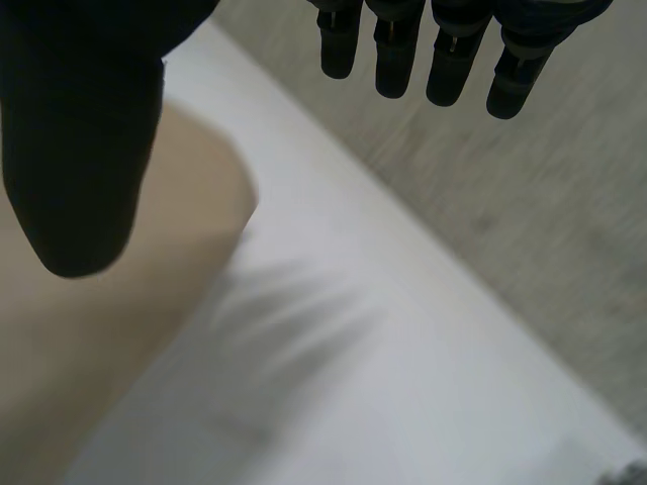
the spot at pixel [221, 402] camera distance (m): 0.204
deeper object, the spot at pixel [486, 287] vs the spot at pixel [584, 148]: spot at pixel [486, 287]
the spot at pixel [254, 81] camera range (m): 0.691
measured distance the spot at pixel [221, 402] to the spot at pixel [587, 330] (m): 0.553
the spot at pixel [501, 252] z-depth (m): 0.601
the spot at pixel [587, 330] depth estimate (m): 0.553
the spot at pixel [326, 439] depth from viewpoint (m): 0.226
real distance the spot at pixel [326, 439] to the spot at pixel [584, 148] (m): 0.522
